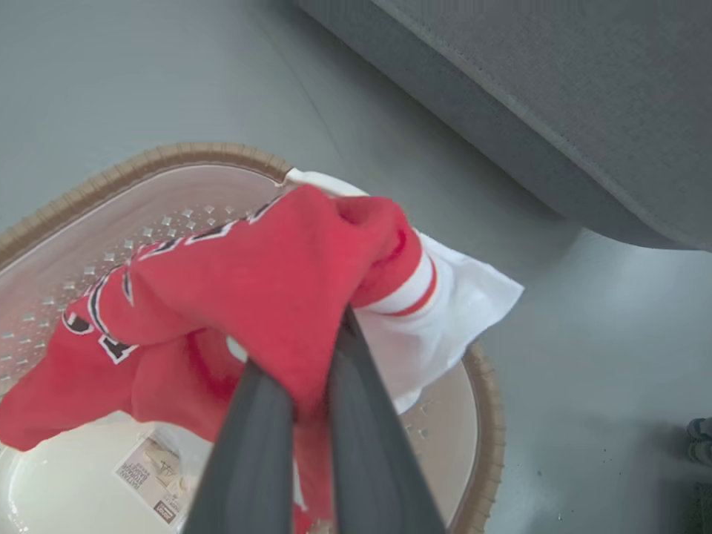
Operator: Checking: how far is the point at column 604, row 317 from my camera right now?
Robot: 42.1 cm
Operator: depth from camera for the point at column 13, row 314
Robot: 17.7 cm
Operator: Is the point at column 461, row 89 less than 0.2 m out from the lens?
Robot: no
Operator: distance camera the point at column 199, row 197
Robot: 20.8 cm
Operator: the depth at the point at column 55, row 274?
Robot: 18.4 cm
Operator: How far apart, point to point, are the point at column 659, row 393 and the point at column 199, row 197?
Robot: 50.5 cm
